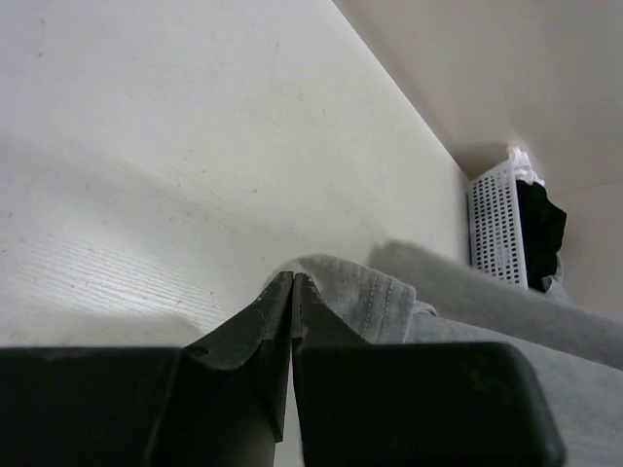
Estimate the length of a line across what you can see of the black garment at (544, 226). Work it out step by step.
True size ≈ 19.4 cm
Edges: (539, 185), (550, 274)
Size in the image = sqrt((550 - 539)^2 + (274 - 185)^2) = 90 px
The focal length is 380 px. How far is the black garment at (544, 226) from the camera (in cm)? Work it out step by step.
Depth = focal length * true size / size in the image = 380 * 19.4 / 90 = 81.9 cm
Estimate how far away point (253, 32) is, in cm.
39.7
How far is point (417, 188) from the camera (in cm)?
63.8
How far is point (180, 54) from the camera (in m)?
0.320
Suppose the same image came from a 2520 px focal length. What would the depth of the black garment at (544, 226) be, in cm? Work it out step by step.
Depth = focal length * true size / size in the image = 2520 * 19.4 / 90 = 543.2 cm
